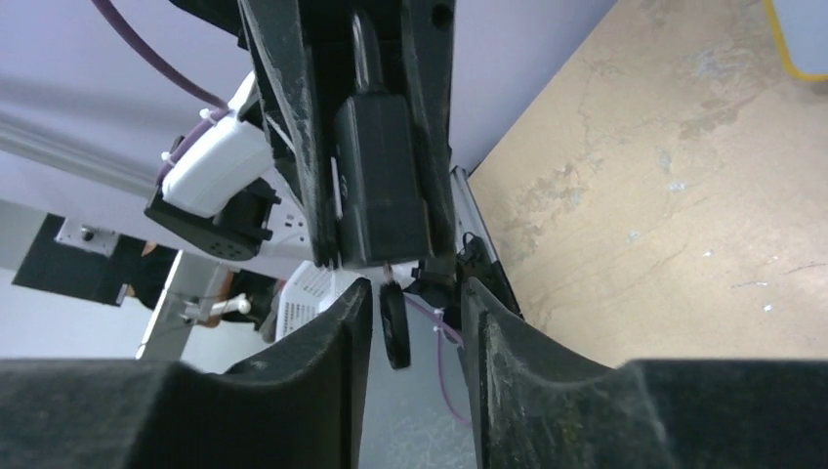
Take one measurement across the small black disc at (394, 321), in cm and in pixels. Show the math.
Actual size ≈ 2.7 cm
Opposite edges: (389, 282), (401, 368)
Size in the image = sqrt((401 - 389)^2 + (368 - 282)^2) = 87 px
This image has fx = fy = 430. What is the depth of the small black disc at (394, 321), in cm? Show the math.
Distance from the camera = focal length * actual size / size in the image = 430 * 2.7 / 87 = 13.3 cm
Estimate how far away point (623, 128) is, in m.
0.545
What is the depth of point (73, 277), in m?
1.060
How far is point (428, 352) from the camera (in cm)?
72.2
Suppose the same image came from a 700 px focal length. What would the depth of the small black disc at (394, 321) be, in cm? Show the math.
Distance from the camera = focal length * actual size / size in the image = 700 * 2.7 / 87 = 21.7 cm
